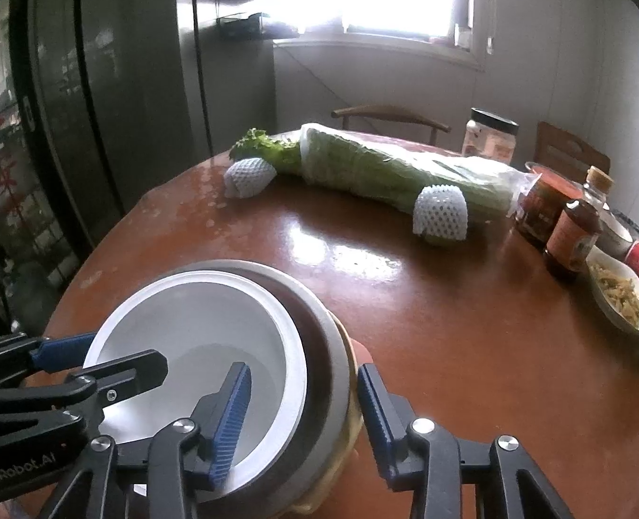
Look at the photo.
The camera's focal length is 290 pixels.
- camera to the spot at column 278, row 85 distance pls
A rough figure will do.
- 119 centimeters
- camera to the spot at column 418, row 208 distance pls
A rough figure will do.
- 30 centimeters
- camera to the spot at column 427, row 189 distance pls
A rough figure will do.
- 29 centimeters
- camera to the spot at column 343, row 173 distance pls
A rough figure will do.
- 36 centimeters
